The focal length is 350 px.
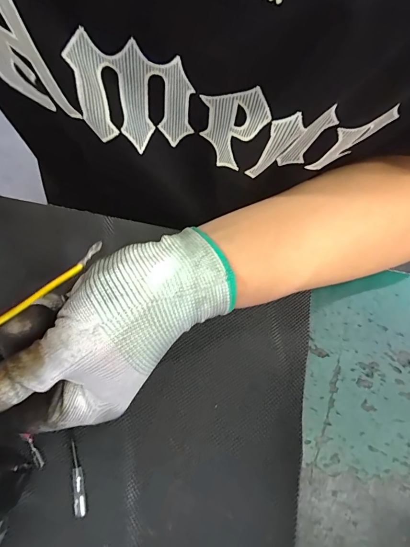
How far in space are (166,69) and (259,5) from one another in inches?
2.41

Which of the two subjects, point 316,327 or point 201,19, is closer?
point 201,19

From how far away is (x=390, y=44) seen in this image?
139 millimetres

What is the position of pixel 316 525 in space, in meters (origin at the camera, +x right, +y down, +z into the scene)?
(0.066, 0.149, 0.206)

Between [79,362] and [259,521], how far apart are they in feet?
0.452

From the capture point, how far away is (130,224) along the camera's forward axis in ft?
0.928

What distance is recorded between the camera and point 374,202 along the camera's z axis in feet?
0.718

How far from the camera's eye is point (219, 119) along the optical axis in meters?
0.204

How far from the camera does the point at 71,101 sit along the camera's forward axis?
202 mm

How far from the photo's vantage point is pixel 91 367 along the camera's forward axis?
6.78 inches

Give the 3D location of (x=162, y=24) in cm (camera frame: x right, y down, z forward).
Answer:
(-2.0, -11.6, 16.2)

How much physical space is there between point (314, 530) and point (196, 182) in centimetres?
23.1

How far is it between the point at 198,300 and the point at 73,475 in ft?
0.434

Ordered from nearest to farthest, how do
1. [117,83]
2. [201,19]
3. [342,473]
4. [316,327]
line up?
[201,19], [117,83], [342,473], [316,327]

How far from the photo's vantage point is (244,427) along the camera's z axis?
0.725ft

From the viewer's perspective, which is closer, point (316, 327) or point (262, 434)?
point (262, 434)

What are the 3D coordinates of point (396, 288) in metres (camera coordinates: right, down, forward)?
(0.148, 0.012, 0.270)

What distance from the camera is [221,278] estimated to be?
19.3 cm

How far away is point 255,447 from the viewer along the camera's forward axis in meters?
0.215

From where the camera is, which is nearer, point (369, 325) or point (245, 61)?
point (245, 61)

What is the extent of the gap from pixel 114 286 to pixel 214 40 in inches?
4.89

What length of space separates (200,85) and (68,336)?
14.4 cm

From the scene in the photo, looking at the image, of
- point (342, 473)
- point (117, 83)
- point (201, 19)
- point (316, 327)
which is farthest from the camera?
point (316, 327)
